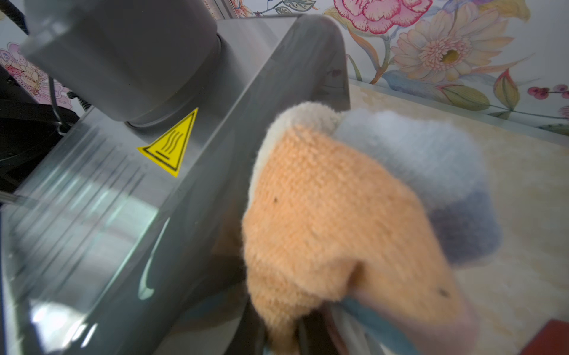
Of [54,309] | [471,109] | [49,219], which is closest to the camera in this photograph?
[54,309]

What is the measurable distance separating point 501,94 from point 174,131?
40.1cm

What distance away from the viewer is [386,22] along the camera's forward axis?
29.3 cm

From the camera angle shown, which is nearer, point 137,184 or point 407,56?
point 137,184

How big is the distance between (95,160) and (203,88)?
74mm

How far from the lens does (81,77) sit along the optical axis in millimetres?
83

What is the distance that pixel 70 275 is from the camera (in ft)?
0.27

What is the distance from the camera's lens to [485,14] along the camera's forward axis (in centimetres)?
22.1

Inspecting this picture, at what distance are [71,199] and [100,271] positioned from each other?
0.165 feet

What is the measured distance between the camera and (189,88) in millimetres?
96

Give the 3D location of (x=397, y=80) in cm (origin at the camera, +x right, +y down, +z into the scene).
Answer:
(21.4, -14.9, 35.6)

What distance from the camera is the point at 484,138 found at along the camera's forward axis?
0.918 ft

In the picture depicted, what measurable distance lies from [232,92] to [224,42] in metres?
0.06

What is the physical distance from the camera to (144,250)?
0.243 feet

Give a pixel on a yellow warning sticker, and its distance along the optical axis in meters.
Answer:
[171,146], 0.086 meters

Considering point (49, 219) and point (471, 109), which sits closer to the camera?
point (49, 219)

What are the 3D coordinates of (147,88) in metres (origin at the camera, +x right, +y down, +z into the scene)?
(-0.060, -0.035, 0.091)

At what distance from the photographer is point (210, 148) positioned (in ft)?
0.27
